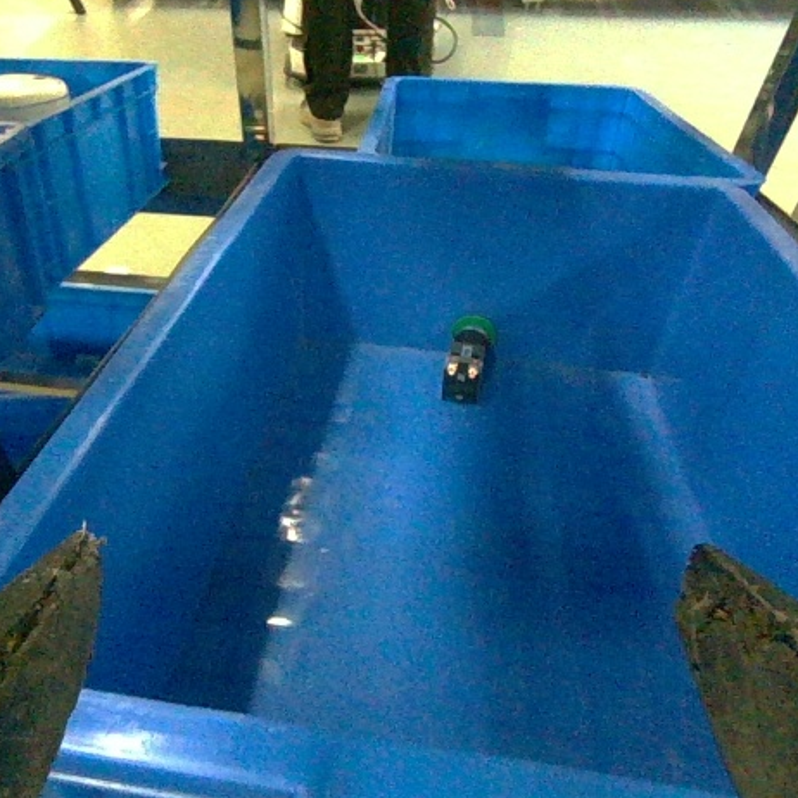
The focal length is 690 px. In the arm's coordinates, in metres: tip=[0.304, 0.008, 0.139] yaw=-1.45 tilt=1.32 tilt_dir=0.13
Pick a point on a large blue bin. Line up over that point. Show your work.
Large blue bin: pixel (387, 569)
Where the gripper would land: (367, 765)
Gap right in the image: about 0.023 m
Gap up in the image: about 0.185 m
Image right, in the arm's axes = (cos(yaw), sin(yaw)) = (cos(-1.45), sin(-1.45)) = (0.121, -0.993)
Image up, in the arm's axes = (-sin(yaw), cos(yaw)) = (0.993, 0.121)
Move = gap right * image right + gap up * image up = 0.023 * (0.121, -0.993) + 0.185 * (0.993, 0.121) = (0.186, 0.000) m
Target = tip + move = (0.304, 0.008) + (0.186, 0.000) = (0.490, 0.008) m
Length of the move = sqrt(0.186^2 + 0.000^2) = 0.186 m
Lined up before the move (within 0.02 m)? 0.186 >= 0.02, so no
